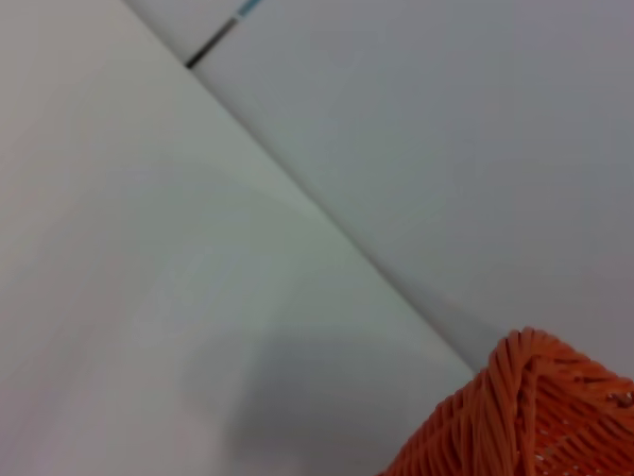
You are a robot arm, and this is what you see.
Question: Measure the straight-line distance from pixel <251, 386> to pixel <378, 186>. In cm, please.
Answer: 17.5 centimeters

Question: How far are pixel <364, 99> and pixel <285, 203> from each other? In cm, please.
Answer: 8.3 centimeters

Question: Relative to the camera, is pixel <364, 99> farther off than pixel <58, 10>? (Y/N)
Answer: Y

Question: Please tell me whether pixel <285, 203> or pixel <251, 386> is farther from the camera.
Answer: pixel <285, 203>

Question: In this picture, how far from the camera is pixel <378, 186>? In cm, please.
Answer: 43.7 centimeters

